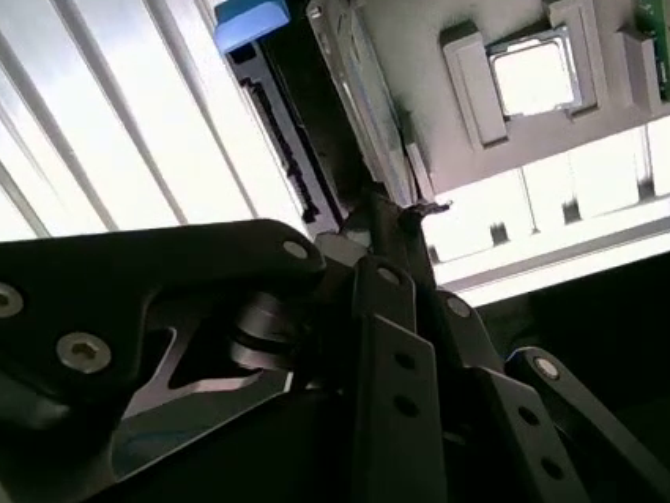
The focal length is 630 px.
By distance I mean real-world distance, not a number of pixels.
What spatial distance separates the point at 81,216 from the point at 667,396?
954mm

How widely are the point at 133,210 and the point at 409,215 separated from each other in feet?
0.742

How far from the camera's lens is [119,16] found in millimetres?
290

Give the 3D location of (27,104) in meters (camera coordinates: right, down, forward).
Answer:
(-0.153, -0.073, 0.312)

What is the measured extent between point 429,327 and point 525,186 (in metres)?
0.232

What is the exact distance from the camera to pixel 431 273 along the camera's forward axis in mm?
137

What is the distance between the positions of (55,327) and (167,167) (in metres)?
0.265

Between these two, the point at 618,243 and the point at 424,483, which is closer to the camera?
the point at 424,483

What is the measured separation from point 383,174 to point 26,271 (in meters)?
0.102

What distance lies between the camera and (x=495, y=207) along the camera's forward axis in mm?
336

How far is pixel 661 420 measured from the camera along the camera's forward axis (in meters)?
0.995

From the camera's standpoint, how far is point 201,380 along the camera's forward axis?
102 millimetres

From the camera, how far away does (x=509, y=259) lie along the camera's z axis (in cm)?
35.1

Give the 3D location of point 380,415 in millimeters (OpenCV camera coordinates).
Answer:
(6, 21, 79)

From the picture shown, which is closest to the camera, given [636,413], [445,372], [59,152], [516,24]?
[445,372]

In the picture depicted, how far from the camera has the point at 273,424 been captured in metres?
0.080

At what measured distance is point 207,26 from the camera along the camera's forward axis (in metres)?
0.292

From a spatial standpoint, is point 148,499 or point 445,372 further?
point 445,372

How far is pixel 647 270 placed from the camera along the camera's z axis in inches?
49.25

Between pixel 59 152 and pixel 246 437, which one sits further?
pixel 59 152

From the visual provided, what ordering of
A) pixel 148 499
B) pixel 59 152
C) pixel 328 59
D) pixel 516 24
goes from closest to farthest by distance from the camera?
1. pixel 148 499
2. pixel 328 59
3. pixel 516 24
4. pixel 59 152

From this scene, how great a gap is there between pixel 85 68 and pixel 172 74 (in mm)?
42

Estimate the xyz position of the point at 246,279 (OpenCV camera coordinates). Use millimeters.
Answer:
(-14, 5, 101)
